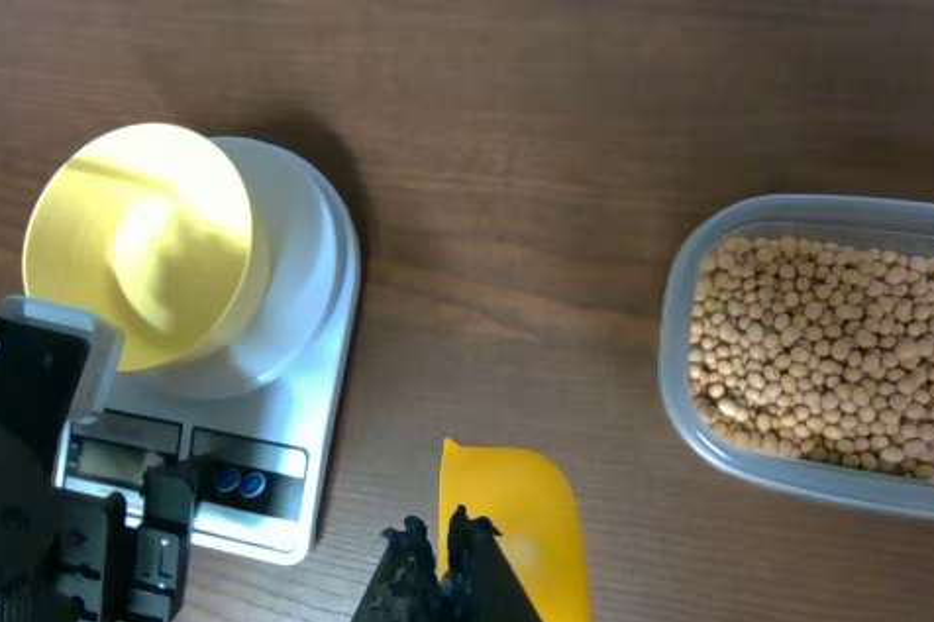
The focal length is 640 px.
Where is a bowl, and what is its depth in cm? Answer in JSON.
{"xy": [144, 248], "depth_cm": 34.0}
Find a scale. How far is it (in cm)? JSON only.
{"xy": [240, 405], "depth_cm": 33.6}
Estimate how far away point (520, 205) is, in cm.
35.0
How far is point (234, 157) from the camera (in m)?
0.340
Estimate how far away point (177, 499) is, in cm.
26.2
